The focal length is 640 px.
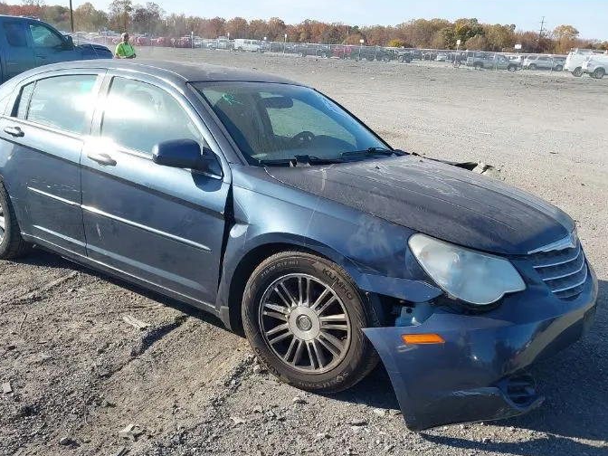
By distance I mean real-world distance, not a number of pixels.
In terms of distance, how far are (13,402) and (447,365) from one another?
7.13ft

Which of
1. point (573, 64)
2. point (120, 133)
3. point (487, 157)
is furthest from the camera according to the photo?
point (573, 64)

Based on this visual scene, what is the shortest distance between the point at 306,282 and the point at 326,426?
735mm

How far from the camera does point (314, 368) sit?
3426 millimetres

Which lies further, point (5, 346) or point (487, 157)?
point (487, 157)

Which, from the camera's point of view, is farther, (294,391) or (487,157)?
(487,157)

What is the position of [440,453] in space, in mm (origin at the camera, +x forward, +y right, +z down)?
(3027, 642, 1066)

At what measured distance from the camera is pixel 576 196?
8.33 meters

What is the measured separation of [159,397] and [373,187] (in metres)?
1.62

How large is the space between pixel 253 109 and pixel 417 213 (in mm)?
1522

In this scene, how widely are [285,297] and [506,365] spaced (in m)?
1.18

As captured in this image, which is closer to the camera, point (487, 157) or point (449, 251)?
point (449, 251)

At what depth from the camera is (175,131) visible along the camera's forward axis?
13.1 ft

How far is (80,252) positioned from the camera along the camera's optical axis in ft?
14.5

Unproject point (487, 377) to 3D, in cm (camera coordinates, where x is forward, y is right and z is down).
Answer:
(296, 84, 69)

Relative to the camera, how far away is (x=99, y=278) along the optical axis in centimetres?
494

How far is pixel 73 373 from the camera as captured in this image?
11.6ft

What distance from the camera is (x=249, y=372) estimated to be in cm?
366

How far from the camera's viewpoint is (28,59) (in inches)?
531

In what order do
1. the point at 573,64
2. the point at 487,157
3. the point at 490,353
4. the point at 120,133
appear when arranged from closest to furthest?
the point at 490,353
the point at 120,133
the point at 487,157
the point at 573,64

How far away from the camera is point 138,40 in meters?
71.7

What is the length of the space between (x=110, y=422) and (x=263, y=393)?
0.81m

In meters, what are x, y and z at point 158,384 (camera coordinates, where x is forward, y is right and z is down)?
(3.49, -0.80, 0.86)
